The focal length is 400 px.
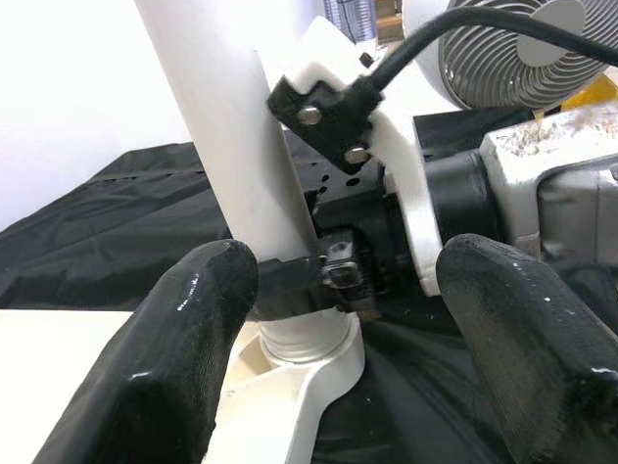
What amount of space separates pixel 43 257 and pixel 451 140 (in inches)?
18.08

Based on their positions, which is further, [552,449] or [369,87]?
[369,87]

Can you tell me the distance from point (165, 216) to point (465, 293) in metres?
0.366

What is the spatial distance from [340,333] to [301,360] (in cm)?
2.4

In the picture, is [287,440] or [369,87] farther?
[287,440]

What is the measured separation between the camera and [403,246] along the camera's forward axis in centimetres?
14.6

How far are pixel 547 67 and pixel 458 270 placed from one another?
54.4 centimetres

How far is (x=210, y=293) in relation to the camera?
0.073 m

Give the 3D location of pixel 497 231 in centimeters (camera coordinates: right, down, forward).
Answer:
(6.8, 0.0, 14.2)

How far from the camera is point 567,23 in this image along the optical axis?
43.8cm

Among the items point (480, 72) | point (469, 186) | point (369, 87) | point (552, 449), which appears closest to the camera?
point (552, 449)

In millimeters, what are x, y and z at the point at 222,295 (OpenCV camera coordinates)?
(-17, 13, 79)

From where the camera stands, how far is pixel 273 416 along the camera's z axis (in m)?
0.190

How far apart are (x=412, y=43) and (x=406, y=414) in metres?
0.171

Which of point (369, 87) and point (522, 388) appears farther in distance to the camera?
point (369, 87)

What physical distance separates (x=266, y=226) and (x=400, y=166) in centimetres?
6.0

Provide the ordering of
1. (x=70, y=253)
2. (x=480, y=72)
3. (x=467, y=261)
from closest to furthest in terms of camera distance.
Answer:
1. (x=467, y=261)
2. (x=70, y=253)
3. (x=480, y=72)

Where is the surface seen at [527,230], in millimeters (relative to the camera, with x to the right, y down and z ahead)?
(75, 0, 135)

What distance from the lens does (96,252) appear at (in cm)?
38.4

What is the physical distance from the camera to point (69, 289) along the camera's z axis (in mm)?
358

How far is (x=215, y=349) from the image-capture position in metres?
0.072

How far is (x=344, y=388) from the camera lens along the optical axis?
21.2 centimetres

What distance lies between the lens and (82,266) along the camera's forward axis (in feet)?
1.219
